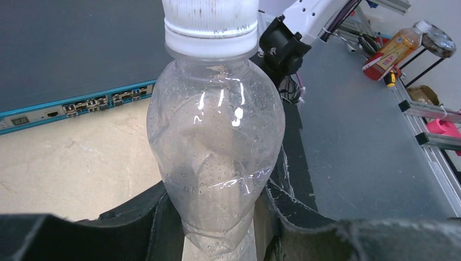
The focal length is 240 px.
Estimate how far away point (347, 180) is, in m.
0.483
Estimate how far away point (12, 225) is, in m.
0.033
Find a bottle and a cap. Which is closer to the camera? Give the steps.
Bottle: at (404, 43), depth ≈ 63.3 cm
Cap: at (210, 25), depth ≈ 6.8 cm
Compare the depths: 6.8 < 63.3
Closer to the camera: cap
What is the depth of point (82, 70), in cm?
35.5
